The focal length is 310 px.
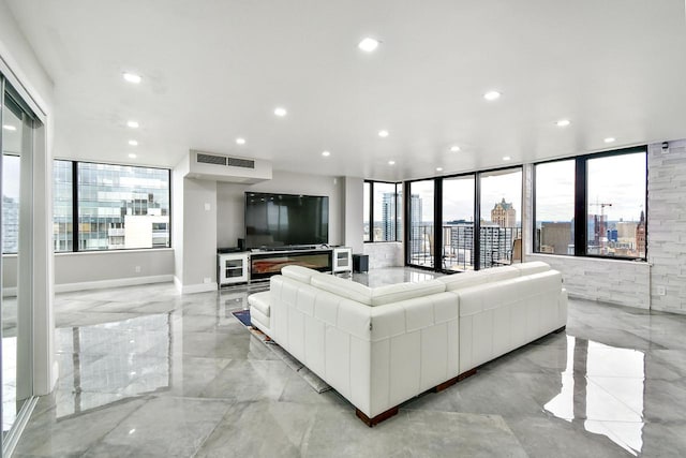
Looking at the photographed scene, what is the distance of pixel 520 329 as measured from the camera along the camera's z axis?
2916 mm

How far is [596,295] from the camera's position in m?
4.94

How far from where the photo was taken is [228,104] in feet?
9.89

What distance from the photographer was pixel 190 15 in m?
1.71

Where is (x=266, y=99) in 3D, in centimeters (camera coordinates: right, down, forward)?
(-73, -123, 289)

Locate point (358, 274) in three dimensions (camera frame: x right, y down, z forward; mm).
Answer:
(382, 1108, 7508)

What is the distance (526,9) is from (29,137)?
3.27 metres

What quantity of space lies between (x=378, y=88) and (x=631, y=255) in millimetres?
5008

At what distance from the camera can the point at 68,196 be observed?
5.74 m

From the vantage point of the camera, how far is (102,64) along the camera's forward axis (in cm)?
226

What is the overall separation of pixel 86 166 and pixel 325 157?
15.3 ft

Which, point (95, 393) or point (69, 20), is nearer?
point (69, 20)

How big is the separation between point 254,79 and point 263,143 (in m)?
2.03

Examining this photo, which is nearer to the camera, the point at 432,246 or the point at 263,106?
the point at 263,106

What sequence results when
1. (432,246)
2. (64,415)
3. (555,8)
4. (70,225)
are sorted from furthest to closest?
(432,246) → (70,225) → (64,415) → (555,8)

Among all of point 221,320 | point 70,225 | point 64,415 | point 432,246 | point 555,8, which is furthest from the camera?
point 432,246

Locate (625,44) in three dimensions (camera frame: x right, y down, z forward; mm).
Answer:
(1808, -1180, 1953)

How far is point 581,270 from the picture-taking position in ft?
16.8

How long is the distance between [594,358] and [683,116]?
110 inches

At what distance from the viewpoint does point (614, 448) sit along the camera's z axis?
172 centimetres

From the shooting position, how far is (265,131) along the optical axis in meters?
3.90

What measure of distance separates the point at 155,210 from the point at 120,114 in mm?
3733

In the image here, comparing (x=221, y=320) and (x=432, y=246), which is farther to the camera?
(x=432, y=246)
